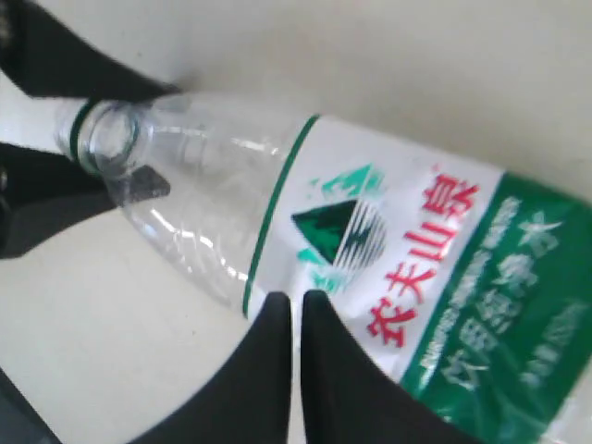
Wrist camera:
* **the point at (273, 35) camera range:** 18.1 cm.
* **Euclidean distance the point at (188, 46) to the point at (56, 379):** 24.6 cm.
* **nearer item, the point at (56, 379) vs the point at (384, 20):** The point at (384, 20).
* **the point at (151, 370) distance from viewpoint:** 26.4 cm.
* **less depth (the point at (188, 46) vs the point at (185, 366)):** The point at (188, 46).
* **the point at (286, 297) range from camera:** 11.3 cm.
